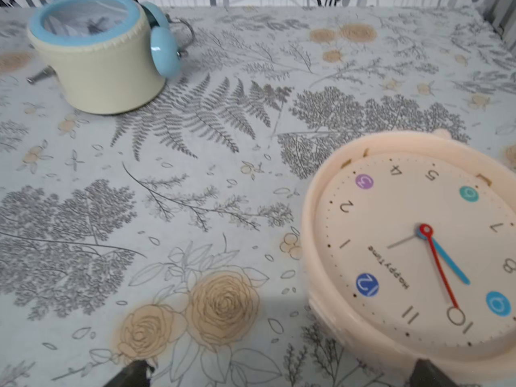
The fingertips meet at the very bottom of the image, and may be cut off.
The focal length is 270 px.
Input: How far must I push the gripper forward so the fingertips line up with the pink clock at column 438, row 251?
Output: 0.050 metres.
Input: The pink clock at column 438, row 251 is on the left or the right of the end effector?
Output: Right.
